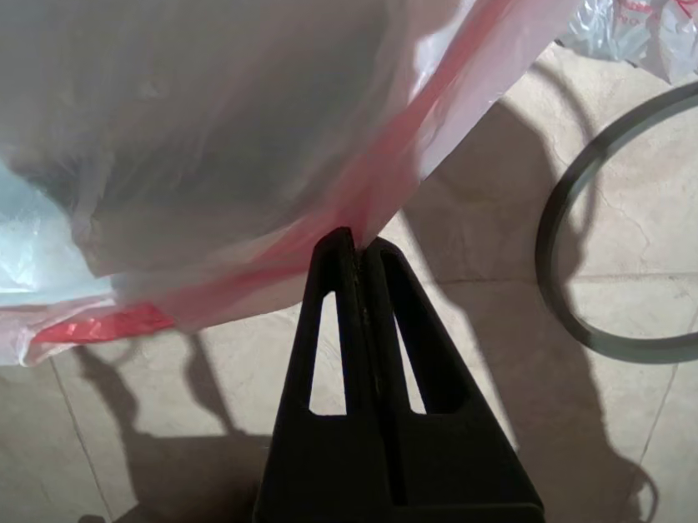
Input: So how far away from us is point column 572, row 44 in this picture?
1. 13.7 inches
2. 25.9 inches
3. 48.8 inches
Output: 1.
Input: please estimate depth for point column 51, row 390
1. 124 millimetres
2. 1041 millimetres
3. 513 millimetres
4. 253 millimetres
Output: 3.
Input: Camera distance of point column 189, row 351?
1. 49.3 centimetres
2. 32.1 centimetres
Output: 1.
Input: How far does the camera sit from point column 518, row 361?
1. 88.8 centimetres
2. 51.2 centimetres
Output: 2.
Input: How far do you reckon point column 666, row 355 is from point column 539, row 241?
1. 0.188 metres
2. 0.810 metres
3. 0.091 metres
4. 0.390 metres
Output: 1.
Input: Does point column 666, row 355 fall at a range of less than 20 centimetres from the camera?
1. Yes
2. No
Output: 2.
